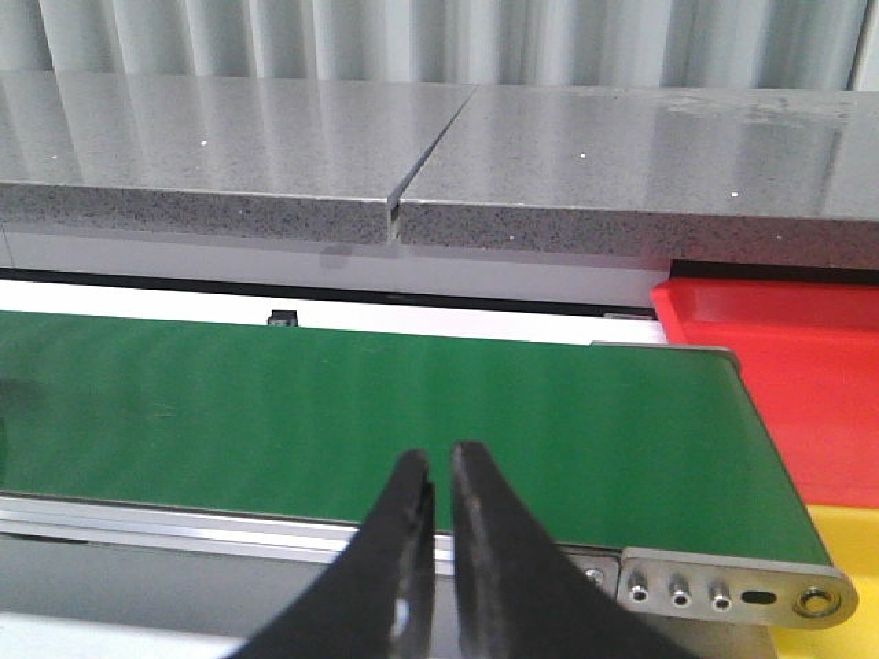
The three-part move needed to put the fingertips on the yellow tray at (849, 529) is 7.5 in right, 5.3 in down and 6.6 in forward.
